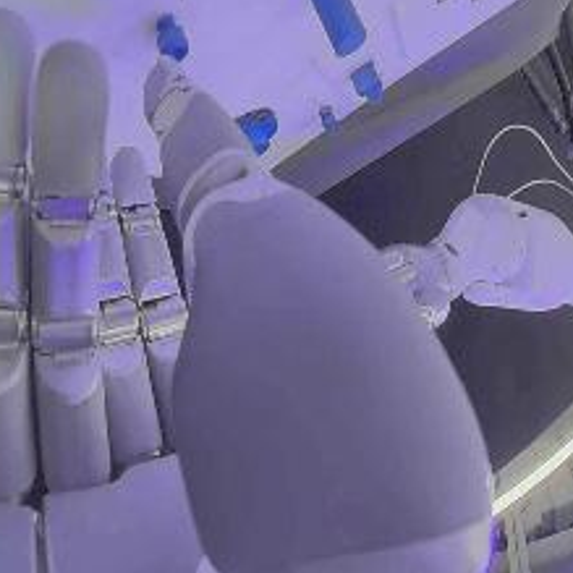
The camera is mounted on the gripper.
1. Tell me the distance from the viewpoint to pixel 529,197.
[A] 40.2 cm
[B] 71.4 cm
[B] 71.4 cm
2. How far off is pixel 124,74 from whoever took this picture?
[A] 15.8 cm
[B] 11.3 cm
[A] 15.8 cm
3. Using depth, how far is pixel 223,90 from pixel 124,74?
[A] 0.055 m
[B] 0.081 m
[B] 0.081 m
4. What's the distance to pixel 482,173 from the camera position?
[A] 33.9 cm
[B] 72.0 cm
[B] 72.0 cm
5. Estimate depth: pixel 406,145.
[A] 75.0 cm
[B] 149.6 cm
[A] 75.0 cm
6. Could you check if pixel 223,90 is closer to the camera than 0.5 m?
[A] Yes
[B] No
[A] Yes
